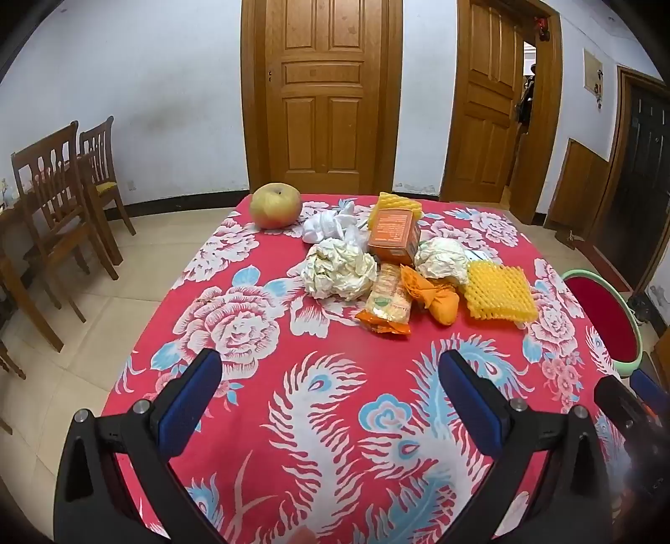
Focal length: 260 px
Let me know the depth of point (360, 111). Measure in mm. 1493 millimetres
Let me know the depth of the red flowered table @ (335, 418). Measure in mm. 161 millimetres
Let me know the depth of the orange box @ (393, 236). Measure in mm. 264 millimetres
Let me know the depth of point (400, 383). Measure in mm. 182 millimetres
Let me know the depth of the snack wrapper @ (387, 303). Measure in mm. 221 millimetres
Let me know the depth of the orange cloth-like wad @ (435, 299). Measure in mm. 225 millimetres
